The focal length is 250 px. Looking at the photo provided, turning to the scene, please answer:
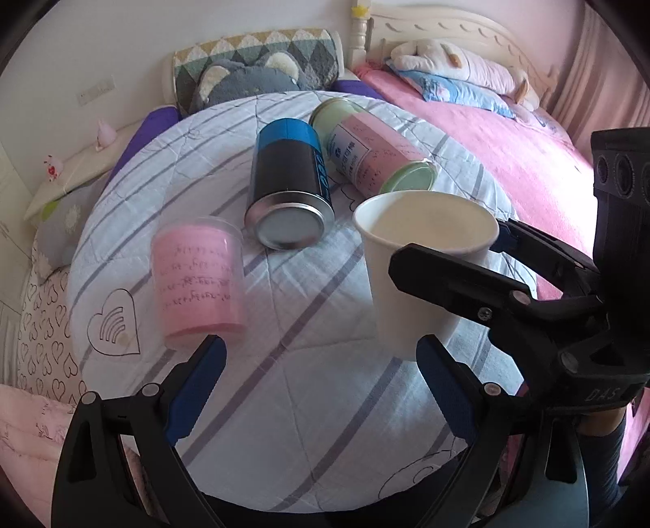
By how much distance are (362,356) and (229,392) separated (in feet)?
0.294

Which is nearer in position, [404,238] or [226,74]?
[404,238]

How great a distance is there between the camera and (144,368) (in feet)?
0.454

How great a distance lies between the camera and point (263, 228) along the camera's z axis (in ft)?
0.549

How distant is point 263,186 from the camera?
158 mm

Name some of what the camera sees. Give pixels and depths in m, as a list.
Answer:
- pink bed [508, 134]: 0.692 m
- grey plush pillow [251, 77]: 0.652 m
- pink plastic cup [198, 280]: 0.122 m

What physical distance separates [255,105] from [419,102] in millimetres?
683

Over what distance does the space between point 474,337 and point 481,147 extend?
0.707m

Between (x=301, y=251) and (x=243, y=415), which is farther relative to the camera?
(x=301, y=251)

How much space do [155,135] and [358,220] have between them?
820 millimetres

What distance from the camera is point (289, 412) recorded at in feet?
0.438

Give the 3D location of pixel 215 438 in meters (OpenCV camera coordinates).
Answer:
(-0.065, 0.108, 0.121)

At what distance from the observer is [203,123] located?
0.309m

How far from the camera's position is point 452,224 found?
4.56 inches

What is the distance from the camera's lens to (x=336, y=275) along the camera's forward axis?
0.186 m

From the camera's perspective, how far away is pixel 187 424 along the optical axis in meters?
0.065

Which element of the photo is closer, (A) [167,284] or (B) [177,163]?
(A) [167,284]

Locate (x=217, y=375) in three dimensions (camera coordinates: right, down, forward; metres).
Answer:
(-0.045, 0.048, 0.097)
